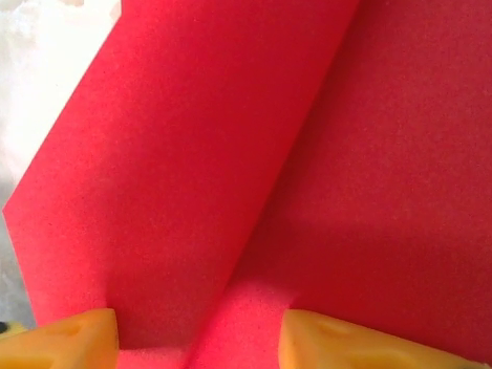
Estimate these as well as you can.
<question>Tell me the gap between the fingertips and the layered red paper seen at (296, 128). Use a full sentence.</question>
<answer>The distance from the fingertips to the layered red paper is 5.0 cm.</answer>
